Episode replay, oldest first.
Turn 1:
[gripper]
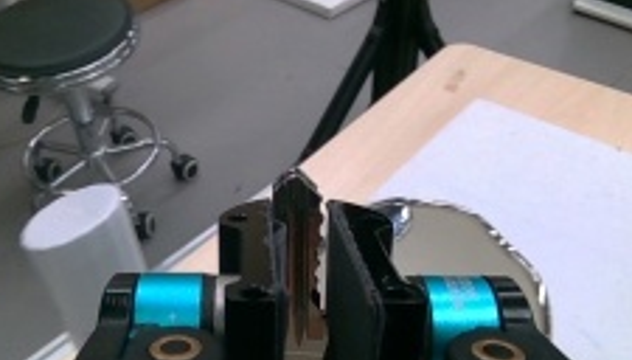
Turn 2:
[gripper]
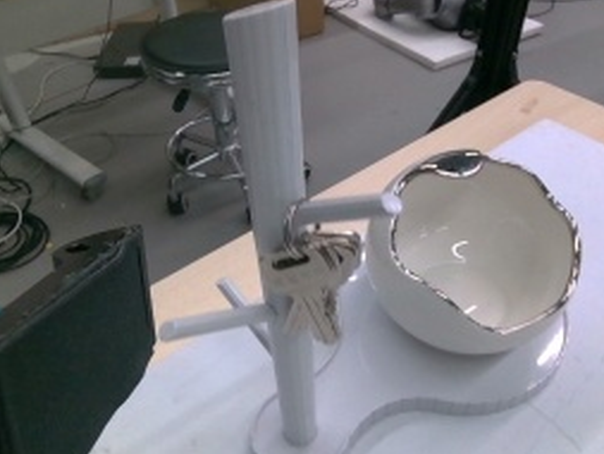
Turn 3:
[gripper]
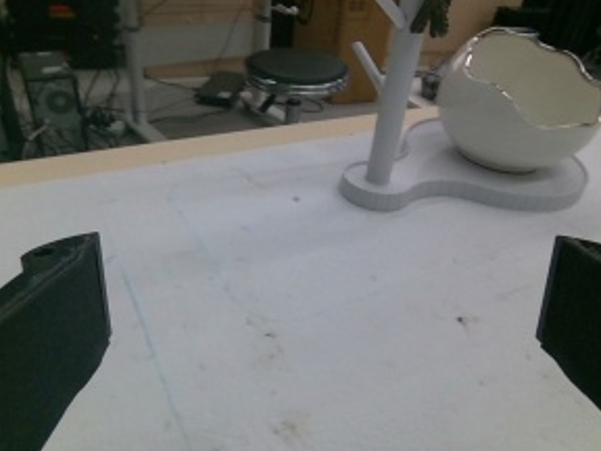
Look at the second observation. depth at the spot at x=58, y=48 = 87.4 in.
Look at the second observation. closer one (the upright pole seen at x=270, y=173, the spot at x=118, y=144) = The upright pole seen at x=270, y=173.
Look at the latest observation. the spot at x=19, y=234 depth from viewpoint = 11.5 in.
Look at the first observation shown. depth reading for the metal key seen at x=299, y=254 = 4.7 in.
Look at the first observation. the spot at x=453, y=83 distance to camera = 25.3 in.
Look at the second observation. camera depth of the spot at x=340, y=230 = 18.3 in.
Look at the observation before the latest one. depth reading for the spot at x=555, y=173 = 19.5 in.
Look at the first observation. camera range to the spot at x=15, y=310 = 46.5 in.
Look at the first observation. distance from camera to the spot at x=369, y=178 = 20.9 in.
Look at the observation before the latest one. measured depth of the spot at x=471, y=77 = 53.3 in.
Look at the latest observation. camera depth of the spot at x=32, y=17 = 88.1 in.
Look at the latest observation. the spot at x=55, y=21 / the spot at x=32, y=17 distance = 4.2 in.
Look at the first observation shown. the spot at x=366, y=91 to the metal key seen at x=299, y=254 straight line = 65.9 in.
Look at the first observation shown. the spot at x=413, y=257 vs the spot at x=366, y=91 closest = The spot at x=413, y=257.
